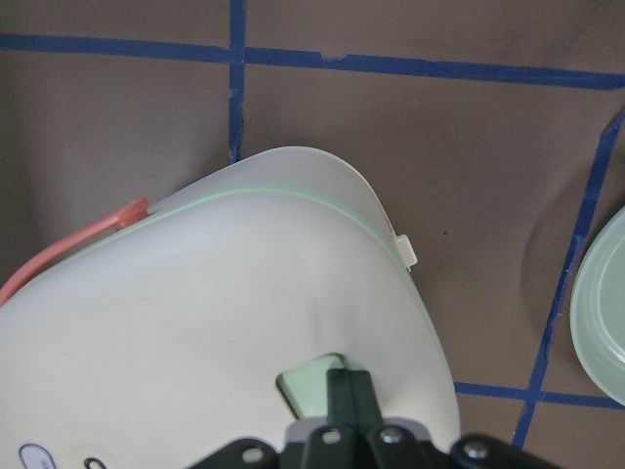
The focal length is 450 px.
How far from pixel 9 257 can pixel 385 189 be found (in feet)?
0.98

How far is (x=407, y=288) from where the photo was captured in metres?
0.17

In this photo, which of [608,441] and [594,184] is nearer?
[594,184]

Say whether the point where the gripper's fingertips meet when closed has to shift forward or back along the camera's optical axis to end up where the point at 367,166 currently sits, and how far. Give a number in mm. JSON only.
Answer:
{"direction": "forward", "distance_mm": 153}

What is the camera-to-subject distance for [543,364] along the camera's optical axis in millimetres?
355

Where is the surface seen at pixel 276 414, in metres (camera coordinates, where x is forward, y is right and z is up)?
(0.156, -0.013, -0.062)

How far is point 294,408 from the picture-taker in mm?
154

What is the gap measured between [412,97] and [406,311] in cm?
18.0

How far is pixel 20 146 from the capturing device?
0.33 meters

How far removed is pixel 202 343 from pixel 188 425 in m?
0.03

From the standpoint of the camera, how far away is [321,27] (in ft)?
0.93

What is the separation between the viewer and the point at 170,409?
15.9 cm

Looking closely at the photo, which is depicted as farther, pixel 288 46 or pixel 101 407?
pixel 288 46

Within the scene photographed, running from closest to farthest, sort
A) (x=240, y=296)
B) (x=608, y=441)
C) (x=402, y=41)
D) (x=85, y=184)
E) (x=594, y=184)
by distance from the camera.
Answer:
(x=240, y=296) < (x=402, y=41) < (x=594, y=184) < (x=85, y=184) < (x=608, y=441)

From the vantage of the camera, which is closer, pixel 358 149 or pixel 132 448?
pixel 132 448

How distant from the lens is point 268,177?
7.39 inches

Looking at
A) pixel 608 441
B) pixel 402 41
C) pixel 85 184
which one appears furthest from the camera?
pixel 608 441

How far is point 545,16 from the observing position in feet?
0.90

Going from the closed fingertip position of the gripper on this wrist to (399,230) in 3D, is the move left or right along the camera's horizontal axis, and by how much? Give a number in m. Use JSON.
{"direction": "right", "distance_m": 0.050}

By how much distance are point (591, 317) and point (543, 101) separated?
15.4 centimetres

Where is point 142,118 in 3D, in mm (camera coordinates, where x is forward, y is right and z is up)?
(313, -119, 80)

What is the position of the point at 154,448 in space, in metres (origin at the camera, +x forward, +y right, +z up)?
(0.164, -0.058, -0.078)

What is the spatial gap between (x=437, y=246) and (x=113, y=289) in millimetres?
236

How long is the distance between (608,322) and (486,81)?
0.634 feet

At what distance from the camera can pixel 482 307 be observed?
0.34 m

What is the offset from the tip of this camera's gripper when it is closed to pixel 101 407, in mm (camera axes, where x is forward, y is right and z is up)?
(0, -87, -4)

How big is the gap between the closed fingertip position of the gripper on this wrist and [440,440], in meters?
0.04
